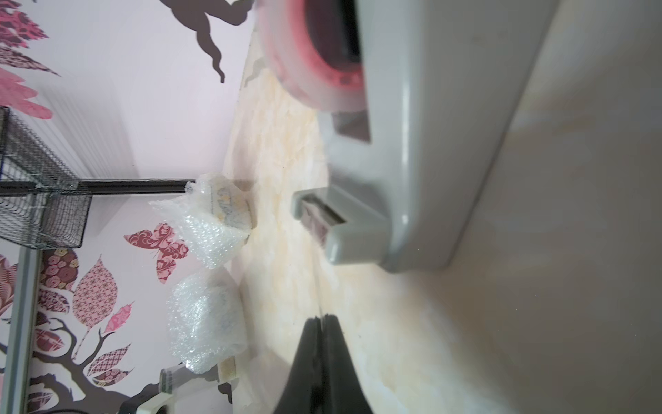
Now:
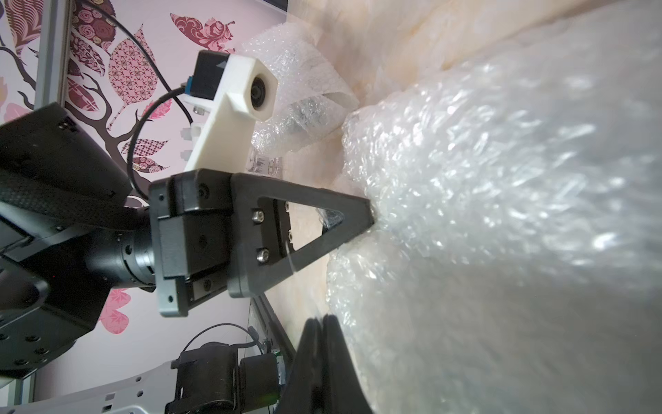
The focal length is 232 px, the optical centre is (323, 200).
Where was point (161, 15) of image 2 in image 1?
[116, 240]
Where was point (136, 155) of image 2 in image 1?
[101, 372]
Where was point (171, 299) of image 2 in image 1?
out of view
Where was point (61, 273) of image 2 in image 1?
out of view
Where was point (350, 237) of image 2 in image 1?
out of view
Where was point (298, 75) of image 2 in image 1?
[209, 319]
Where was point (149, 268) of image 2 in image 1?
out of view
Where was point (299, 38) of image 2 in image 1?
[208, 284]
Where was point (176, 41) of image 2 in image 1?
[130, 254]
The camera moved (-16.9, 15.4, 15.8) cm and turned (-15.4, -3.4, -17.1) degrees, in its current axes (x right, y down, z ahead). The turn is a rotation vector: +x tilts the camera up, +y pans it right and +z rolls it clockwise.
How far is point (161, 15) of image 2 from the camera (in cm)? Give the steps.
Match in image 1: (116, 240)
Lens distortion: small, but non-square pixels can throw off triangulation
Depth by eye ≈ 54.6 cm
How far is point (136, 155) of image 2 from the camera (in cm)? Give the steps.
Match in image 1: (101, 372)
Lens distortion: small, but non-square pixels can throw off triangulation
Depth by eye ≈ 53.0 cm
